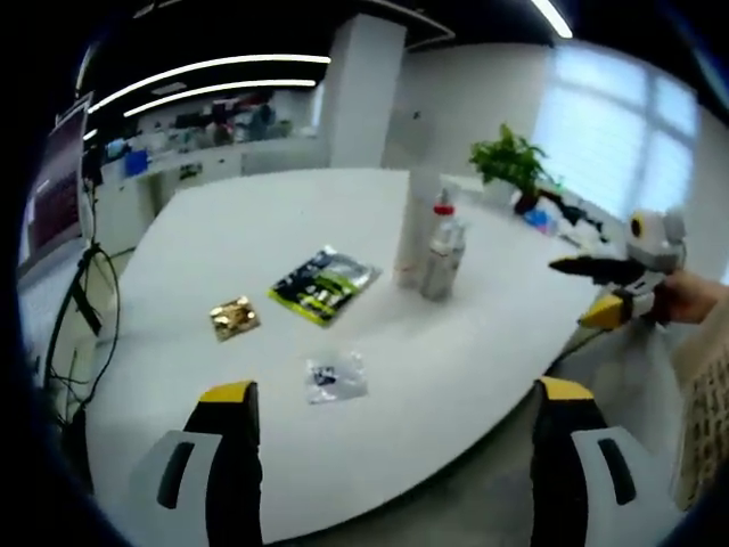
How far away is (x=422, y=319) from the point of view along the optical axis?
1.096 ft

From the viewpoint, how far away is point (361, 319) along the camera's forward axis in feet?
1.040

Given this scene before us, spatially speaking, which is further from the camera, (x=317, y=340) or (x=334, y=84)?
(x=334, y=84)

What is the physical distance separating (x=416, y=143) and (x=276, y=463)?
139.66 inches

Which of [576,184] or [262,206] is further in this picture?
[576,184]

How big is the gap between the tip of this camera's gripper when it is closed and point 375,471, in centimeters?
12.3

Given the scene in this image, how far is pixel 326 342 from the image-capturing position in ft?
0.908

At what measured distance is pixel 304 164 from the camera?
1.143 meters

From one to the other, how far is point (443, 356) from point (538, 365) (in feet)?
0.486

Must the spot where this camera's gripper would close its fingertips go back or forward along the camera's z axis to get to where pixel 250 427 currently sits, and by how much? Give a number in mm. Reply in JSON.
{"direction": "back", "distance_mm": 53}

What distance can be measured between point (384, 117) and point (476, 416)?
312.2 cm

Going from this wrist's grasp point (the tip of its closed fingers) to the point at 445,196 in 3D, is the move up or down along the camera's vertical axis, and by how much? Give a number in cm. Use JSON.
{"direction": "up", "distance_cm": 17.7}

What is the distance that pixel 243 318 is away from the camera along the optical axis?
277mm

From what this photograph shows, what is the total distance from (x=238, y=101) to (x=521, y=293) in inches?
205.03

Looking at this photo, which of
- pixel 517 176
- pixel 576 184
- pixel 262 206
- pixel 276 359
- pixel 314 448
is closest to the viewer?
pixel 314 448

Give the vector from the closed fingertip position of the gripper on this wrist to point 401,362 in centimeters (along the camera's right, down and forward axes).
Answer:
(1.9, 4.5, 14.6)

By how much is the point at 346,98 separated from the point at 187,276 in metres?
2.689

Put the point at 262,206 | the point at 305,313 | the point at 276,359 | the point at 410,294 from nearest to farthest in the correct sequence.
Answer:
the point at 276,359, the point at 305,313, the point at 410,294, the point at 262,206

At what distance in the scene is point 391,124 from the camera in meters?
3.222

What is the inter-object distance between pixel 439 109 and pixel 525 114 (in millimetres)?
1198

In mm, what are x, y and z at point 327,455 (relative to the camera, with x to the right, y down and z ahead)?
(-54, 155, 170)

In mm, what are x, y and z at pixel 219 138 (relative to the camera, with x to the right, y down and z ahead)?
(-2749, -2319, 2712)

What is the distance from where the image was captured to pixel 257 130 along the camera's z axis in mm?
2856

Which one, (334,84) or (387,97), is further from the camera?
(387,97)

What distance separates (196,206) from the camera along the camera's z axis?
56.6cm

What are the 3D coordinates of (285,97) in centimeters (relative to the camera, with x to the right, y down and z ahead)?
(-233.3, -417.2, 396.5)

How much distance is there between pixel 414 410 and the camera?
22.1cm
